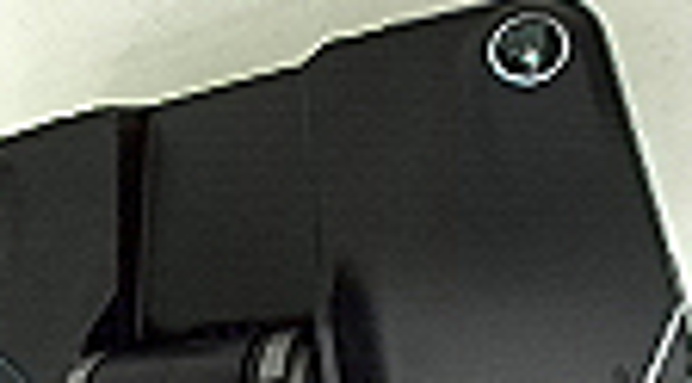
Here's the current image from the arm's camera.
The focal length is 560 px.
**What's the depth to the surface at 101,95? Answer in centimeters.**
Somewhere near 84.6 centimeters.

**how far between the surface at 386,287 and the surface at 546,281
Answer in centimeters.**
roughly 10.9 centimeters

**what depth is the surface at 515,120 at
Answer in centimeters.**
That's 42.2 centimeters.

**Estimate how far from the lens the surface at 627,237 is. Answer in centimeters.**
39.5 centimeters from the camera.

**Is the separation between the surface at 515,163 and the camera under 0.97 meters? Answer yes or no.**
yes

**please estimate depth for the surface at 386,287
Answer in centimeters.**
It's about 40.9 centimeters away.

